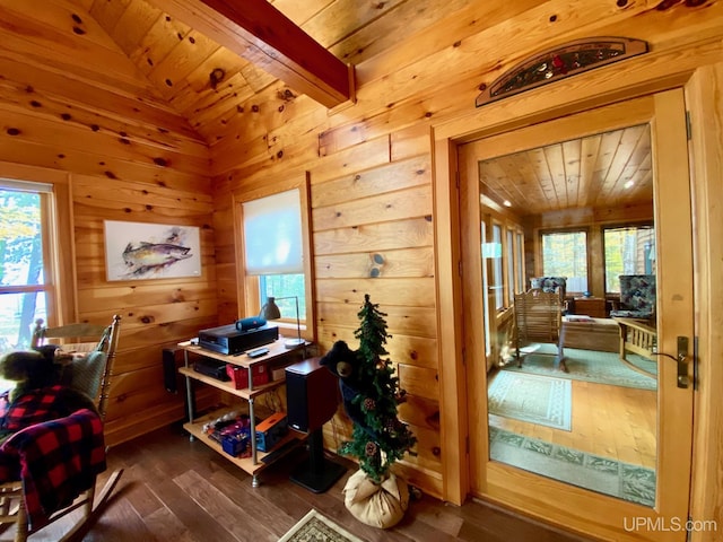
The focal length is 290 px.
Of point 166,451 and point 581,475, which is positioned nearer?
point 581,475

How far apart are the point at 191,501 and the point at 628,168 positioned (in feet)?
9.47

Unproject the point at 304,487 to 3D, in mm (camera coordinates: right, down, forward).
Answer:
(-350, 1327, 1781)

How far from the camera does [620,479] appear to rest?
1.37m

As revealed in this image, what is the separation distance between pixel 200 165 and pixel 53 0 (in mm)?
1346

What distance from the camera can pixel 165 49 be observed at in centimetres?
224

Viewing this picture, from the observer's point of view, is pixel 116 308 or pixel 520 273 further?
pixel 116 308

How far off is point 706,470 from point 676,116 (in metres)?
1.39

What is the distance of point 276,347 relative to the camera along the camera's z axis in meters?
2.13

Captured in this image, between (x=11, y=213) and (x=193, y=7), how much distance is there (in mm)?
2012

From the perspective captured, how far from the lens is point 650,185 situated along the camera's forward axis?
1.24m

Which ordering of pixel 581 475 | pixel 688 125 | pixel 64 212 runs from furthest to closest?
pixel 64 212 → pixel 581 475 → pixel 688 125

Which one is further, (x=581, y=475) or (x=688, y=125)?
(x=581, y=475)

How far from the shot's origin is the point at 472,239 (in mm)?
1615

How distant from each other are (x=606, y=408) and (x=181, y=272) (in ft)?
10.8

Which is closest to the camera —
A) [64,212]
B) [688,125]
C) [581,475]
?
[688,125]

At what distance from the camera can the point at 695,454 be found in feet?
3.84

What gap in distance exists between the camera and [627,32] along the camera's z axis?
3.82 ft

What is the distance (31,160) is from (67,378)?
1.57 m

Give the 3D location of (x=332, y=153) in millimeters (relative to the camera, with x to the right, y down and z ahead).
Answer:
(-203, -834, 2051)

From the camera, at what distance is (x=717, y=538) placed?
1.11m

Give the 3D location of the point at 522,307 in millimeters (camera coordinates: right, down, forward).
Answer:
(926, 211, 1670)

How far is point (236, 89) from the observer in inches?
92.0
